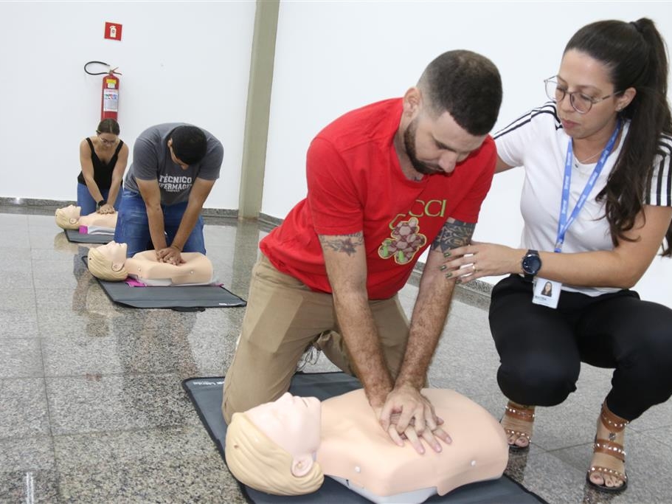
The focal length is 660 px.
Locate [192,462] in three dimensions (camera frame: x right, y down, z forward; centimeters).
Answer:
(-32, 47, 148)

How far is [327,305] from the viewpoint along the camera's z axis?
5.79 feet

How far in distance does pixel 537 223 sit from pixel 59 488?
1.27m

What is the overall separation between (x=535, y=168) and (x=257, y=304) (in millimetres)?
808

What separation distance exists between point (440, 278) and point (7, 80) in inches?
219

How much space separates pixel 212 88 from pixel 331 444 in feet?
18.8

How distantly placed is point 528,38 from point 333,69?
215 cm

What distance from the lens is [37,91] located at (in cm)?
593

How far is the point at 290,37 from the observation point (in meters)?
6.27

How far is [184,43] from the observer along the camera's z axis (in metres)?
6.37

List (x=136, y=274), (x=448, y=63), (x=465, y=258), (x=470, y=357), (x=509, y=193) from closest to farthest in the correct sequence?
(x=448, y=63) → (x=465, y=258) → (x=470, y=357) → (x=136, y=274) → (x=509, y=193)

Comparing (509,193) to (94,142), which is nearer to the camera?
(509,193)

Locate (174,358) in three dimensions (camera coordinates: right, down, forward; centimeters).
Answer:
(-54, 35, 217)

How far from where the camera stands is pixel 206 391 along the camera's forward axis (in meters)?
1.89

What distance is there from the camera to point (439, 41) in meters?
4.28

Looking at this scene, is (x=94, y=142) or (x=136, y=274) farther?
(x=94, y=142)

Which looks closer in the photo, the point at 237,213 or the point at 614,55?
the point at 614,55

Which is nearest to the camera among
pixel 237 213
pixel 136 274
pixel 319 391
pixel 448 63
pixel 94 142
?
pixel 448 63

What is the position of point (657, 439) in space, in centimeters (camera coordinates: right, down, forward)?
(95, 55, 196)

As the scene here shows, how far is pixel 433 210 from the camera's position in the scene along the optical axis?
4.98ft

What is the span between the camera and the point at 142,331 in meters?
2.43

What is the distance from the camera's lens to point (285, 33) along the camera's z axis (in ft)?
20.9

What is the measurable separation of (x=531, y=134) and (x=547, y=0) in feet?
7.31
